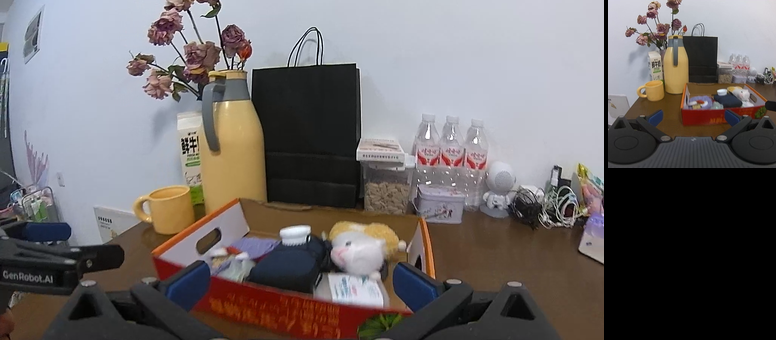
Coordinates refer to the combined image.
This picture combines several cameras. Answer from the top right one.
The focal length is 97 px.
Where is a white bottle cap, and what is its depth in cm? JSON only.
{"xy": [722, 92], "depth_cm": 36.8}
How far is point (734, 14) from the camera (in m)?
0.579
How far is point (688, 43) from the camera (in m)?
0.576
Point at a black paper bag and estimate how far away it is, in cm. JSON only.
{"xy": [701, 58], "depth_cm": 60.7}
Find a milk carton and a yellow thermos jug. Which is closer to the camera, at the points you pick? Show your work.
Milk carton: pixel (655, 66), depth ≈ 54.3 cm
Yellow thermos jug: pixel (675, 67), depth ≈ 46.7 cm
Comparison: 46.7 < 54.3
Answer: yellow thermos jug
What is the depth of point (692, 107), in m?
0.375
